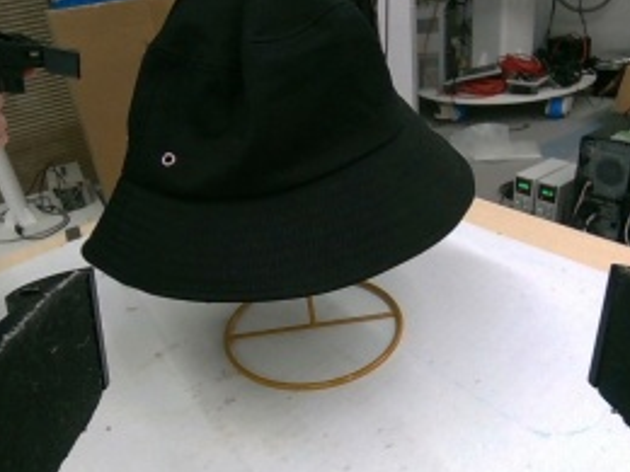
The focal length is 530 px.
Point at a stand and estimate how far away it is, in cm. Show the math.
Location: (318, 323)
Opposite edges: (228, 355), (402, 326)
Span in pixels = √((402 − 228)² + (355 − 326)²) = 176 px
True span ≈ 15.1 cm
Distance from the camera = focal length × true span ÷ span in pixels = 530 × 15.1 ÷ 176 = 45.5 cm
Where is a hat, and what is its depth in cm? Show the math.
Location: (291, 185)
Opposite edges: (132, 102), (467, 209)
Span in pixels = √((467 − 132)² + (209 − 102)²) = 352 px
True span ≈ 23.3 cm
Distance from the camera = focal length × true span ÷ span in pixels = 530 × 23.3 ÷ 352 = 35.1 cm
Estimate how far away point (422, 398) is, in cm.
37.7
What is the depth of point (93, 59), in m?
2.069
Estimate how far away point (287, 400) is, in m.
0.395
